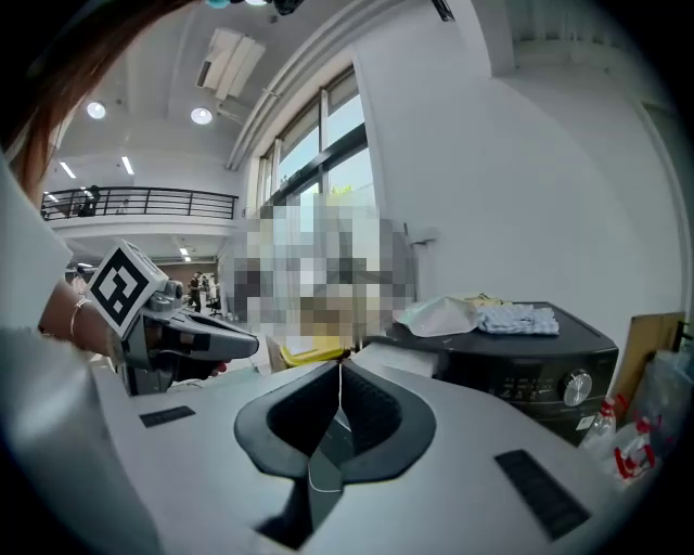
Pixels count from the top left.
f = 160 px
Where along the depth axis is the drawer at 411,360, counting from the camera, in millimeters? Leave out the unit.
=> 319
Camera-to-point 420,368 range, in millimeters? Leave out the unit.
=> 289
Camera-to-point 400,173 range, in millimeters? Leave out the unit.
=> 1036
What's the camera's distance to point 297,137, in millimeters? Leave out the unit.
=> 2598
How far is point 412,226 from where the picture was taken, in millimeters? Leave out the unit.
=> 1020
